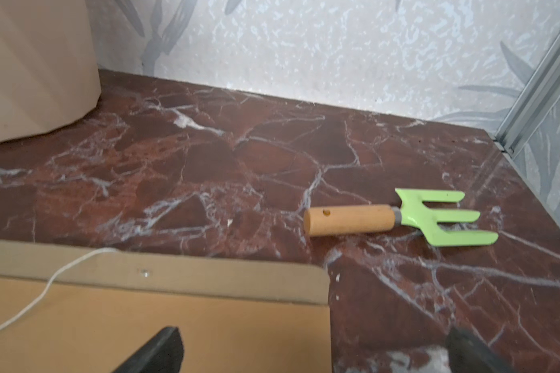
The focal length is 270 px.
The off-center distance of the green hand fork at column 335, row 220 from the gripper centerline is 18mm right.
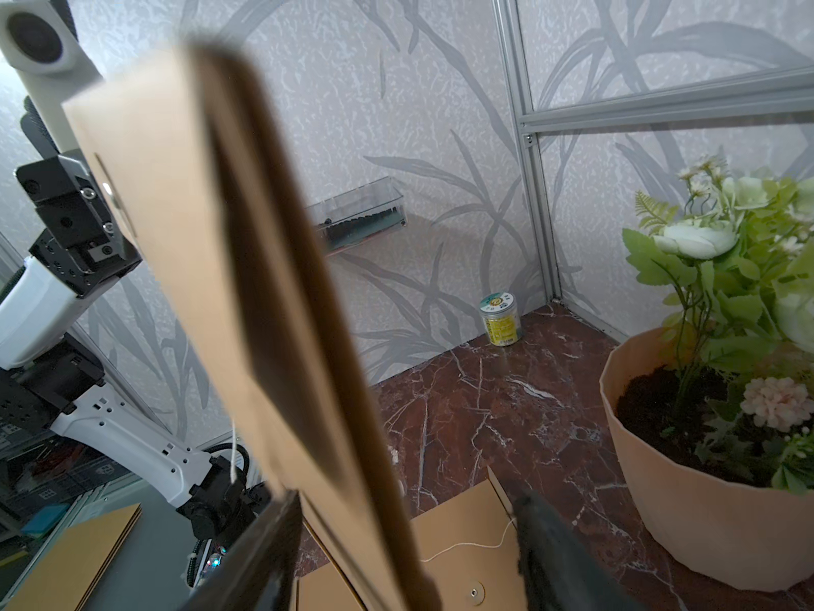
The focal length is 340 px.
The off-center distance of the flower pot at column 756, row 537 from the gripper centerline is 283mm right.
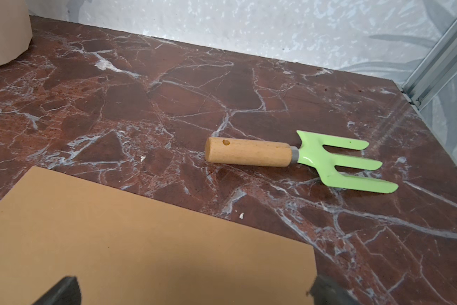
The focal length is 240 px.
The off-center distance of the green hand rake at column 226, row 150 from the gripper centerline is 28mm right.
